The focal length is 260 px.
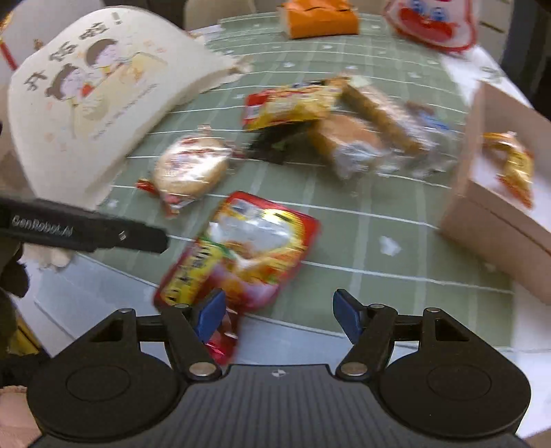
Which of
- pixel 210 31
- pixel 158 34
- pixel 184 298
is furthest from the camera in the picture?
pixel 210 31

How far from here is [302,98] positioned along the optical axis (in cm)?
22.3

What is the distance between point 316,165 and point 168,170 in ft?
0.481

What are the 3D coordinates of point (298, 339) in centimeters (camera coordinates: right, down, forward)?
(1.3, 7.5, 17.0)

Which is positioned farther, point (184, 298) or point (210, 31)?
point (210, 31)

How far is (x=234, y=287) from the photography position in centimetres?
16.4

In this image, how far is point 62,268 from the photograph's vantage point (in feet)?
0.763

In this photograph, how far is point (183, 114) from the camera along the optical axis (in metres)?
0.327

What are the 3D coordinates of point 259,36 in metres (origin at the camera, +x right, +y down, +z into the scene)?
(-0.045, -0.451, 0.460)

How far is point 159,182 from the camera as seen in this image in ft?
0.759

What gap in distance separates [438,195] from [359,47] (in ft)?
1.165

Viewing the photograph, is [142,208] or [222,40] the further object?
[222,40]

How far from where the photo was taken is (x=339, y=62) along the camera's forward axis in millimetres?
343

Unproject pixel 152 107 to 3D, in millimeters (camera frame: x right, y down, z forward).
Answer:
(-178, -177, 296)

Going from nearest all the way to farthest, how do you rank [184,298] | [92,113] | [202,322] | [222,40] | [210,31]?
1. [202,322]
2. [184,298]
3. [92,113]
4. [222,40]
5. [210,31]

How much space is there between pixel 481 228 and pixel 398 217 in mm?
74

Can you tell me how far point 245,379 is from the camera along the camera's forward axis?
53 millimetres

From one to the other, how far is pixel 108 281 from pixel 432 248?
0.301 metres

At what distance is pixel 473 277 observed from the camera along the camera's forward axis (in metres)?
0.164

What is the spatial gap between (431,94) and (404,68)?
0.084m

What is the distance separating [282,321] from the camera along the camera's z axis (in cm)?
17.8

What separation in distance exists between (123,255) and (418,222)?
0.281m
